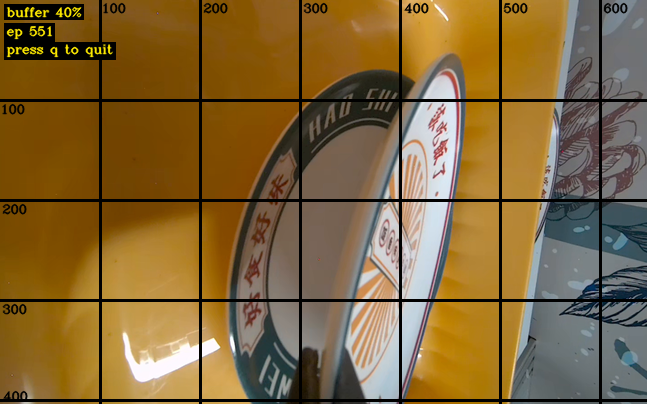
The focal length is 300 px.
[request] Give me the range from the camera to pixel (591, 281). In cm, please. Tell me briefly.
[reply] Pixel (591, 281) sits about 56.1 cm away.
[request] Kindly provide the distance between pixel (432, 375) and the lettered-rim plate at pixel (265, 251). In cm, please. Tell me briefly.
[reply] Somewhere around 21.2 cm.
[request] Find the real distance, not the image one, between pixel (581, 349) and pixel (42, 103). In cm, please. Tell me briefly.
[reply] I'd say 82.4 cm.
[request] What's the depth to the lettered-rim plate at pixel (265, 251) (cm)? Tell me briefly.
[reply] Looks like 11.6 cm.
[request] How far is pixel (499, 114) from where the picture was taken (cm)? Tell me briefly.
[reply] Somewhere near 19.7 cm.
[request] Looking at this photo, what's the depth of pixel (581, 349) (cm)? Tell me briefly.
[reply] Roughly 60.0 cm.
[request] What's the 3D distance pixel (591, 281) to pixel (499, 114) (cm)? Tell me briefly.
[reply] Approximately 55.3 cm.
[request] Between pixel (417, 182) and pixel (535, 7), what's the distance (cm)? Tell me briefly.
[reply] Close to 11.8 cm.
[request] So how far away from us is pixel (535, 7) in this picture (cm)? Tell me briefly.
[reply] About 16.7 cm from the camera.
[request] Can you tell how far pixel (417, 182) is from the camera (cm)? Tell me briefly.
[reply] Estimated at 15.3 cm.
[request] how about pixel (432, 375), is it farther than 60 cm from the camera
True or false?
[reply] false
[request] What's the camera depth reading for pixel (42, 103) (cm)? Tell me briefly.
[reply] 7.8 cm, roughly.
